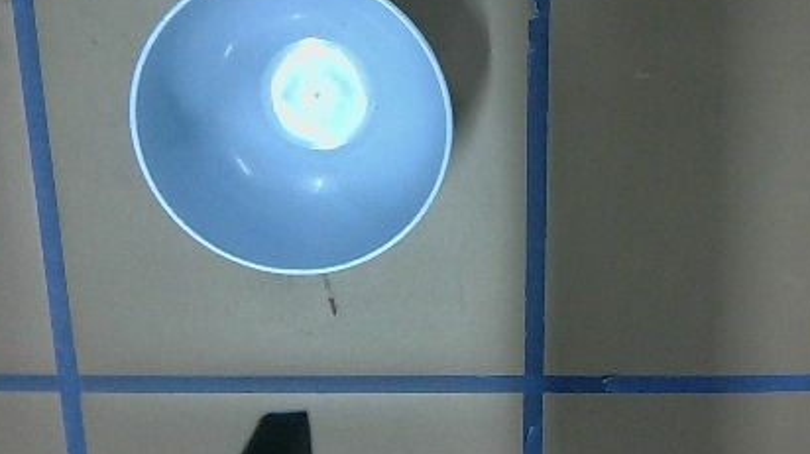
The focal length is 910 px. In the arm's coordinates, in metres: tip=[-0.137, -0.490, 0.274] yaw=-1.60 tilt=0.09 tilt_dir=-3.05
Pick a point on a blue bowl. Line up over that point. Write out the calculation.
Blue bowl: pixel (295, 126)
Going straight down, the gripper lands at: (535, 99)
Gap right in the image ~ -0.115 m
Gap up in the image ~ -0.010 m
Image right, in the arm's axes = (cos(yaw), sin(yaw)) = (cos(-1.60), sin(-1.60)) = (-0.029, -1.000)
Image up, in the arm's axes = (-sin(yaw), cos(yaw)) = (1.000, -0.029)
Move = gap right * image right + gap up * image up = -0.115 * (-0.029, -1.000) + (-0.010) * (1.000, -0.029) = (-0.007, 0.115) m
Goal = tip + move = (-0.137, -0.490) + (-0.007, 0.115) = (-0.144, -0.375) m
Distance to move = sqrt((-0.007)**2 + 0.115**2) = 0.115 m
Already lined up (within 0.02 m)? 0.115 >= 0.02, so no
